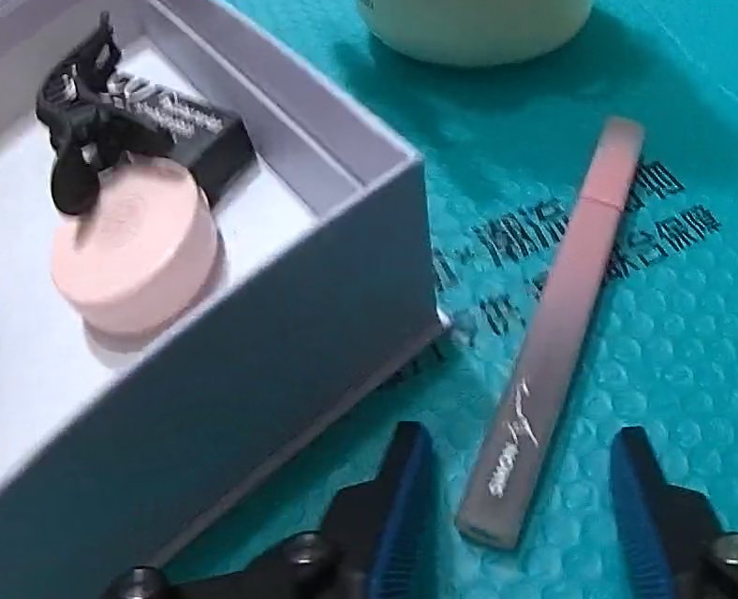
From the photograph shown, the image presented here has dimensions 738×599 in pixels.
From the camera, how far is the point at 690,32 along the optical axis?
0.20 metres

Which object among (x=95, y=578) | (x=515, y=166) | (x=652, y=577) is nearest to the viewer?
(x=652, y=577)

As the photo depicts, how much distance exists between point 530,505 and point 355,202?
74 millimetres

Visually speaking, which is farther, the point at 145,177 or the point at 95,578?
the point at 145,177

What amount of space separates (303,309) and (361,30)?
0.556ft

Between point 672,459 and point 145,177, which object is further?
point 145,177

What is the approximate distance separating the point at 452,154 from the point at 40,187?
0.16m

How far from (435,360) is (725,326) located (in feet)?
0.25

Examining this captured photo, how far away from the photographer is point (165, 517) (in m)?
0.11

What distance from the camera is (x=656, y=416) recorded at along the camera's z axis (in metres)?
0.12

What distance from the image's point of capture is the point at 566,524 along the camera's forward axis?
11.2 cm

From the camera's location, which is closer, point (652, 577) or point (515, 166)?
point (652, 577)

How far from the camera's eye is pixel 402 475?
0.10 m

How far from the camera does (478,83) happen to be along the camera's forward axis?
19.6cm

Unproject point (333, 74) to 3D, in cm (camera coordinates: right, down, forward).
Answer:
(-1.7, -8.6, 21.1)

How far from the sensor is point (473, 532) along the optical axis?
4.27 inches

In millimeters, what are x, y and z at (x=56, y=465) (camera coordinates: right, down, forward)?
(-54, 27, 83)

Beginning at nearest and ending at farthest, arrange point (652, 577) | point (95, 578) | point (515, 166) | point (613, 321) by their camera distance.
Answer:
1. point (652, 577)
2. point (95, 578)
3. point (613, 321)
4. point (515, 166)

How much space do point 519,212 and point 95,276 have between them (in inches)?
4.70

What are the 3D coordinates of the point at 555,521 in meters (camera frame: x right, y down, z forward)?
(0.038, 0.049, 0.113)

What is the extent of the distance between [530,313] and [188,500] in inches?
3.71

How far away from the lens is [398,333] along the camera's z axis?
0.13m

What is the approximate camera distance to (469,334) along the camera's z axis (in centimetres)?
14.1
